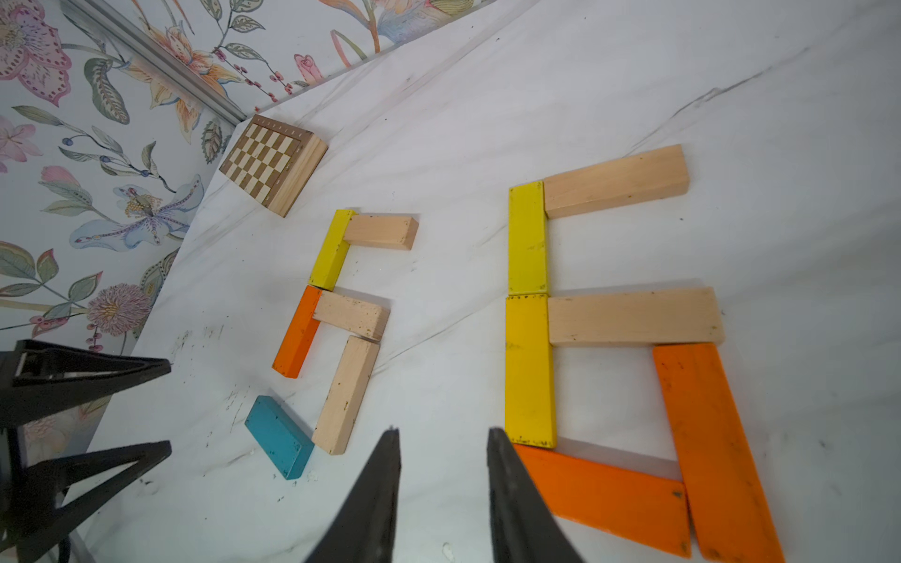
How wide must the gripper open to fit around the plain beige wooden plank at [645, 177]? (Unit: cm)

Best guess: 3.2 centimetres.

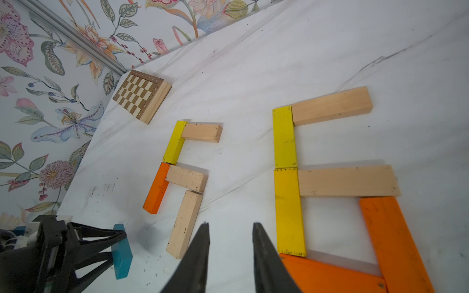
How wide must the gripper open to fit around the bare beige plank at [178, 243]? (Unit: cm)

Best guess: 3.1 centimetres.

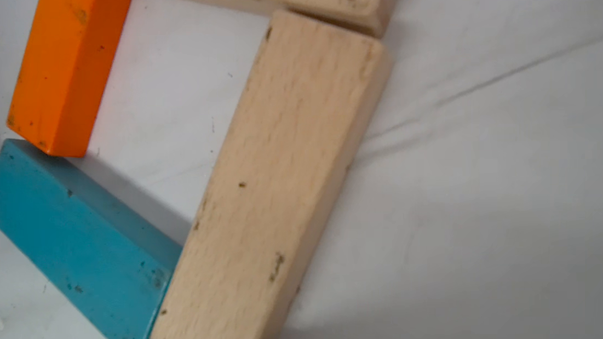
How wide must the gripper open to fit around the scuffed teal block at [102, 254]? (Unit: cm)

Best guess: 3.2 centimetres.

